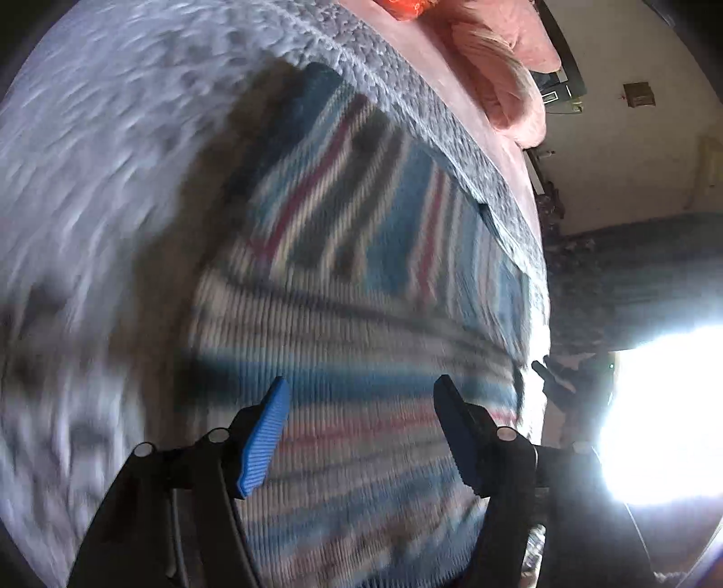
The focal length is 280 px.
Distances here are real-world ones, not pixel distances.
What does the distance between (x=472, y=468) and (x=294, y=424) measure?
9.8 centimetres

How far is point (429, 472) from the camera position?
0.732ft

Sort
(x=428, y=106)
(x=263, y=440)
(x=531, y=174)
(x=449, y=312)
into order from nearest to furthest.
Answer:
1. (x=263, y=440)
2. (x=449, y=312)
3. (x=428, y=106)
4. (x=531, y=174)

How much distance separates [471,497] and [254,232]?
0.40 meters

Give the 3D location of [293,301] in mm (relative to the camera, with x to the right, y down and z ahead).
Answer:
(-37, -3, 148)

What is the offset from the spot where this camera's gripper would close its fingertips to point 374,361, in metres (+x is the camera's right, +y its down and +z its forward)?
(0.009, 0.001, 0.055)

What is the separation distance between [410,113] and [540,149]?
198.9cm

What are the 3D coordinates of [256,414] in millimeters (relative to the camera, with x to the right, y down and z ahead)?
(-37, 37, 88)

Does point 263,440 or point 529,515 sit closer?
point 529,515

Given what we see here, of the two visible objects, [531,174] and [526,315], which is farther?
[531,174]

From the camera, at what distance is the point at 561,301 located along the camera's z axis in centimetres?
208.9

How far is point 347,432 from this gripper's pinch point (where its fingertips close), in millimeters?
55

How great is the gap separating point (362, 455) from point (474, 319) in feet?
0.69

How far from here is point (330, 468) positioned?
0.15 meters

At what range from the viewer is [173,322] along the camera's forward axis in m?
0.11

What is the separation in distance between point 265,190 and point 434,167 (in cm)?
21.6

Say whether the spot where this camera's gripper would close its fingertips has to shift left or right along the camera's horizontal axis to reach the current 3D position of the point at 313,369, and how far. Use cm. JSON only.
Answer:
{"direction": "left", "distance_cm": 2.6}

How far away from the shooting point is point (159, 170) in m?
0.10

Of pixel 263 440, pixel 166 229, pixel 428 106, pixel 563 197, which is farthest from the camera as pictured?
pixel 563 197

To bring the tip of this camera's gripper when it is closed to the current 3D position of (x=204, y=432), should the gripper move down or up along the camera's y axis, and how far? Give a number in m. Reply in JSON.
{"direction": "down", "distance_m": 0.024}

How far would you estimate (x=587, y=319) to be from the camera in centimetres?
185.0

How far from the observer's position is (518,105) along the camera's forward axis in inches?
19.43

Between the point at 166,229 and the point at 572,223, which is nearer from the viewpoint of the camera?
the point at 166,229

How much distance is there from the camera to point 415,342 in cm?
22.1

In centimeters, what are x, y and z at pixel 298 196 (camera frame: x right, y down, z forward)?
(-3.8, -6.9, 15.9)

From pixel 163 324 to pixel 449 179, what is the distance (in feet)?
1.08

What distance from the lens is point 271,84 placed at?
148mm
